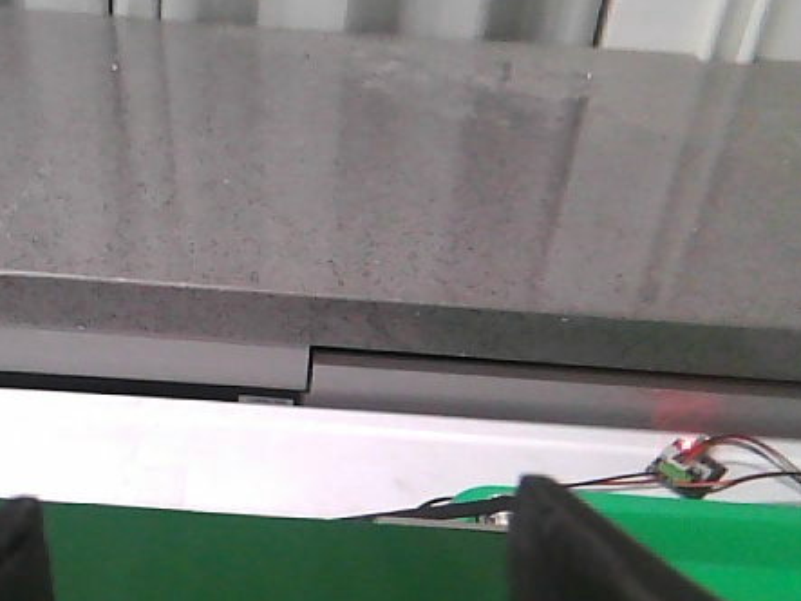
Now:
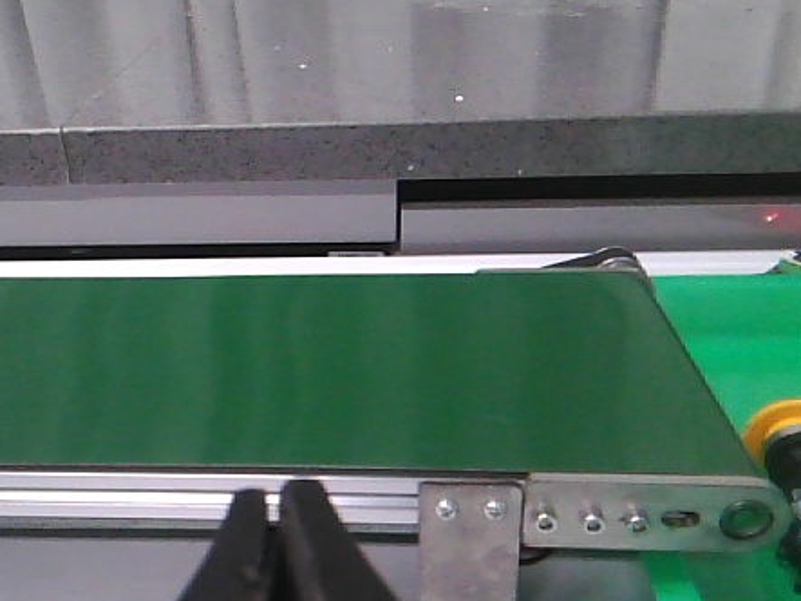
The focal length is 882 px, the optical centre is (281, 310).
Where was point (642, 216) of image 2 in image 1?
[540, 391]
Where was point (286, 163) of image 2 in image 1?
[202, 321]
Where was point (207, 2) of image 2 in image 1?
[133, 46]
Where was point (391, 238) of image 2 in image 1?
[302, 387]
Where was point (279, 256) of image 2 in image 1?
[189, 394]
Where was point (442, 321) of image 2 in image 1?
[338, 594]
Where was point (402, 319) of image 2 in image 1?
[300, 588]
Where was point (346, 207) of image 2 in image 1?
[259, 358]
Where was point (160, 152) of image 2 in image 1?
[73, 300]
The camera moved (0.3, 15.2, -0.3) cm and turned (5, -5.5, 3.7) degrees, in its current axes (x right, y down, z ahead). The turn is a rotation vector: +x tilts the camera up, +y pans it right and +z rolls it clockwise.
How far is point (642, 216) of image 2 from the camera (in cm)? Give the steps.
Match in image 1: (540, 391)
Lens distortion: small
Without the rotation = (540, 391) rotated by (-5, 5.5, -3.7) degrees = (646, 453)
Disparity in y = 453 - 216 = 237 px
Pixels from centre = 453 - 310 = 143 px
Depth = (focal length × move down - pixels from centre × move ahead) / disparity = (882 × 15.2 - 143 × (-0.3)) / 237 = (13406.4 - (-42.9)) / 237 = 13449.3 / 237 = 56.7 cm
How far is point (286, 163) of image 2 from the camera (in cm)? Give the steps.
Match in image 1: (202, 321)
Lens distortion: small
Without the rotation = (202, 321) rotated by (-5, 5.5, -3.7) degrees = (290, 400)
Disparity in y = 400 - 163 = 237 px
Pixels from centre = 400 - 310 = 90 px
Depth = (focal length × move down - pixels from centre × move ahead) / disparity = (882 × 15.2 - 90 × (-0.3)) / 237 = (13406.4 - (-27)) / 237 = 13433.4 / 237 = 56.7 cm
